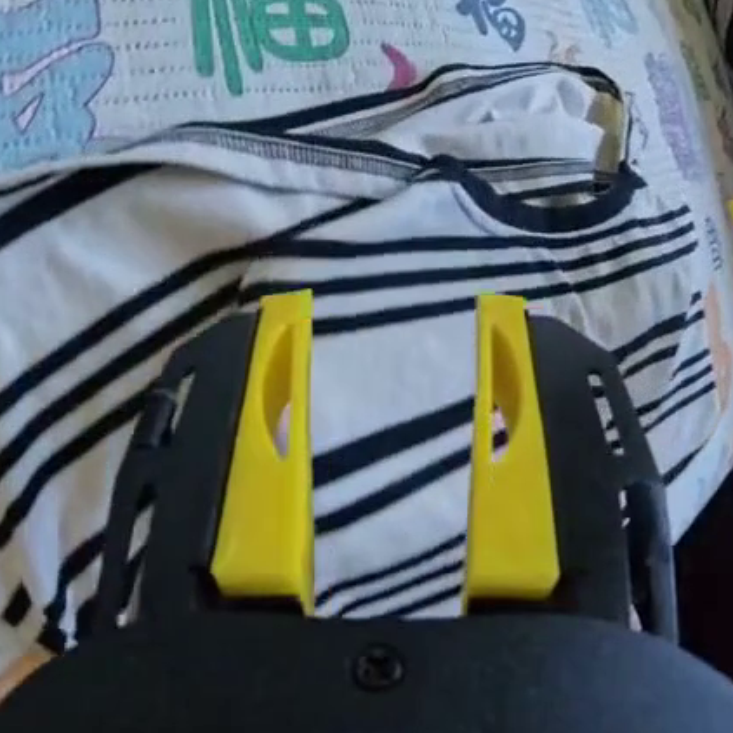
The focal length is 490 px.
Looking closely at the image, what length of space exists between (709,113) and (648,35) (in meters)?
0.215

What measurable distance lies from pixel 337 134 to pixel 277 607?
22.5 centimetres

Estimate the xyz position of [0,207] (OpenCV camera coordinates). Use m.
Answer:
(-0.147, -0.057, 0.157)

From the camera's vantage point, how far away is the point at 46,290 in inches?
6.72

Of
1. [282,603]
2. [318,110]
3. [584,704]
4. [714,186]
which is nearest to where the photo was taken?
[584,704]

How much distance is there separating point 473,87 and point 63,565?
0.329 metres

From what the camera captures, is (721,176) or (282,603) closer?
(282,603)

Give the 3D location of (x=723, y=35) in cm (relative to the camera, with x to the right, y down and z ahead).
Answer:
(68.2, -60.2, 62.6)

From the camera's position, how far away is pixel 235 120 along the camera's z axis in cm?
20.5

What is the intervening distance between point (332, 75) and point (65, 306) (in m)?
0.176

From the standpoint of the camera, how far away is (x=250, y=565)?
2.73 inches

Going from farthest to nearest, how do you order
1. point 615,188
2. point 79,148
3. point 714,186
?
point 714,186, point 615,188, point 79,148

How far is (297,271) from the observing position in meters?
0.214

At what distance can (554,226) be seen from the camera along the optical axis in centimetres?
29.2

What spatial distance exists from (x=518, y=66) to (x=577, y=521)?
1.103 ft

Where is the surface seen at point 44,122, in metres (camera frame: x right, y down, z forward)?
(-0.137, -0.096, 0.162)

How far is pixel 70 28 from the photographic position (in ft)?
0.530

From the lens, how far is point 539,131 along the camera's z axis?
28.2 cm

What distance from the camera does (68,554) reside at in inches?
7.10

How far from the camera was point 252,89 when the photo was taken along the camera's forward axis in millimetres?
208

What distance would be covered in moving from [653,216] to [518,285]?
17.6cm

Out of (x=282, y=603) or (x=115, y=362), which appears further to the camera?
(x=115, y=362)

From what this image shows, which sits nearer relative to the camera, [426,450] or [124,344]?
[124,344]
